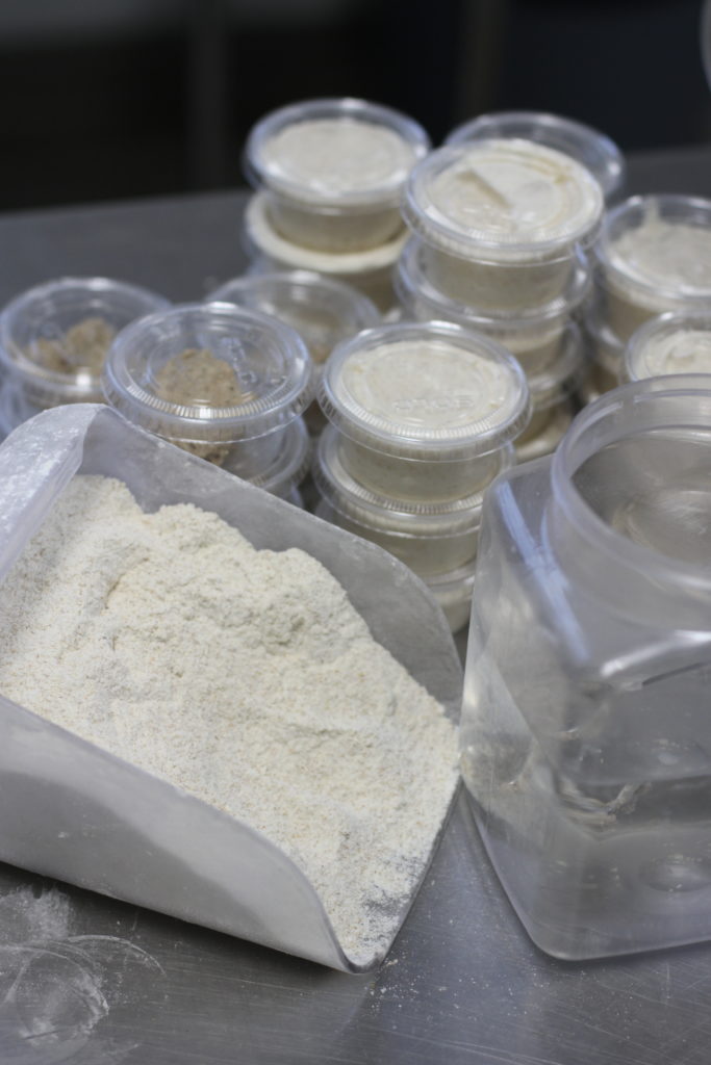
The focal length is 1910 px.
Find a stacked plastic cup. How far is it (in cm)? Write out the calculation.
Position in the image: (504, 252)
Endpoints: (468, 140), (553, 445)
Size in pixels = √((553 - 468)² + (445 - 140)²) = 317 px
Physical size ≈ 11.7 cm
Depth = focal length · physical size / size in pixels = 1910 · 11.7 / 317 = 70.5 cm
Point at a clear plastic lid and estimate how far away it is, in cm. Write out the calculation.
Position in the image: (208, 372)
Endpoints: (105, 370), (312, 374)
Size in pixels = √((312 - 105)² + (374 - 370)²) = 207 px
Physical size ≈ 7.3 cm
Depth = focal length · physical size / size in pixels = 1910 · 7.3 / 207 = 67.4 cm
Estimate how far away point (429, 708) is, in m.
0.644
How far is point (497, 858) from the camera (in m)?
0.616
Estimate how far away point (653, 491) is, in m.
0.608
